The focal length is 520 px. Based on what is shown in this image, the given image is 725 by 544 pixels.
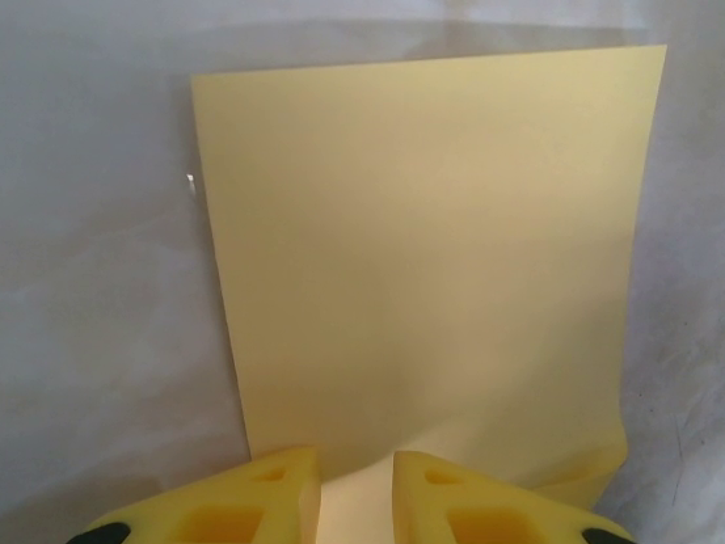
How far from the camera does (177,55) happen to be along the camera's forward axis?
2.66 inches

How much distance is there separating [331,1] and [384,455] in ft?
0.26

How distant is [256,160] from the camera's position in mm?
75

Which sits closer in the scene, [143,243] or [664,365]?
[143,243]

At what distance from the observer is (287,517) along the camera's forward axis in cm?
6.5

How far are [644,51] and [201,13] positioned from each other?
0.09 metres

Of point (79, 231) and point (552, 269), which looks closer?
point (79, 231)

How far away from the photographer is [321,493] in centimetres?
9.4

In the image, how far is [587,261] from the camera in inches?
4.51

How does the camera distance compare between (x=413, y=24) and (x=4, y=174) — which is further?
(x=413, y=24)

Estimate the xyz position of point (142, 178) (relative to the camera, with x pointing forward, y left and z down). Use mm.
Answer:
(69, 30, -12)

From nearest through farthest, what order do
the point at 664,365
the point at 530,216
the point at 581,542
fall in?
the point at 581,542 < the point at 530,216 < the point at 664,365

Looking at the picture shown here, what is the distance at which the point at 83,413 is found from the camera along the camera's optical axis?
0.235 ft

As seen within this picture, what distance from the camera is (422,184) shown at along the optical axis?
89mm

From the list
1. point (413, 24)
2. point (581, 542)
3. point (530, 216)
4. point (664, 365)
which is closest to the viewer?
point (581, 542)

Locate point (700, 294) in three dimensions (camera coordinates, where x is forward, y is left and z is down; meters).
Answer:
(0.142, -0.093, 0.006)

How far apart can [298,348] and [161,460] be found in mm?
27

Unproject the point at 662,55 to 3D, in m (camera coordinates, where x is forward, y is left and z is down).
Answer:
(0.112, -0.065, -0.047)

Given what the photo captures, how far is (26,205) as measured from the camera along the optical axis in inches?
2.49

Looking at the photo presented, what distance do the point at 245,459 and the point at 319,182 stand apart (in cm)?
4.8

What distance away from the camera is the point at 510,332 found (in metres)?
0.11

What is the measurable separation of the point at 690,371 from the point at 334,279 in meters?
0.12
